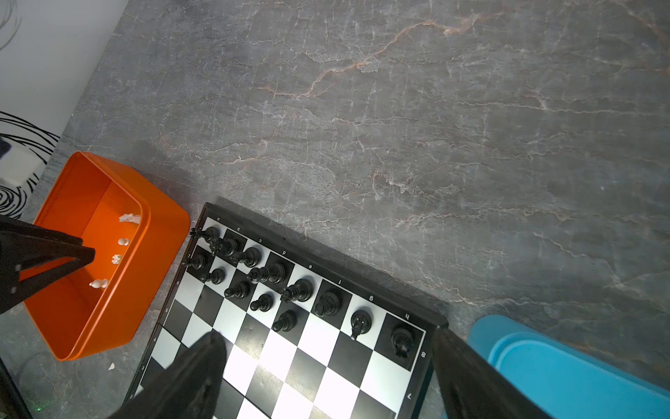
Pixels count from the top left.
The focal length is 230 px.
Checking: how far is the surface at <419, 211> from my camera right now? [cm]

22.3 centimetres.

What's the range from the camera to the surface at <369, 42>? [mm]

274 millimetres.

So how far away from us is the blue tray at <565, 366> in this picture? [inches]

6.7 inches.

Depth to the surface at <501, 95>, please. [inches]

8.6 inches.

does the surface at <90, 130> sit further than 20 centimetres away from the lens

Yes.

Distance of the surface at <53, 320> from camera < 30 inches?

Yes.

